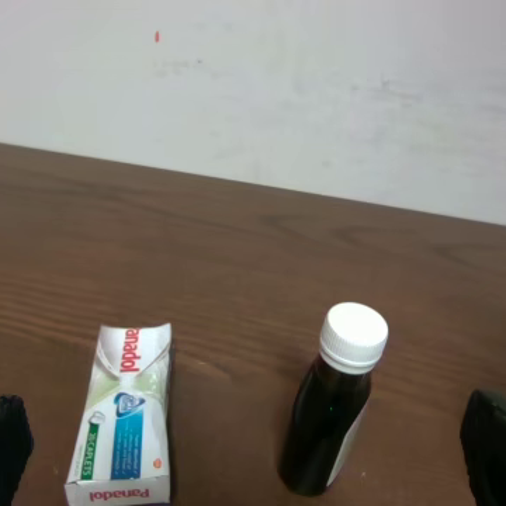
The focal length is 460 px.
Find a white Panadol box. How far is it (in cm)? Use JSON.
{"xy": [121, 456], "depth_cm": 23.3}
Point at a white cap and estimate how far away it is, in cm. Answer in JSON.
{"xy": [354, 328], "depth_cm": 21.4}
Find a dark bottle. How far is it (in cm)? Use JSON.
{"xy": [333, 394], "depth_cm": 22.0}
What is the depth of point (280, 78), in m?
0.567
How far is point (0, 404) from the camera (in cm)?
8.6
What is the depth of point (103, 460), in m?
0.230
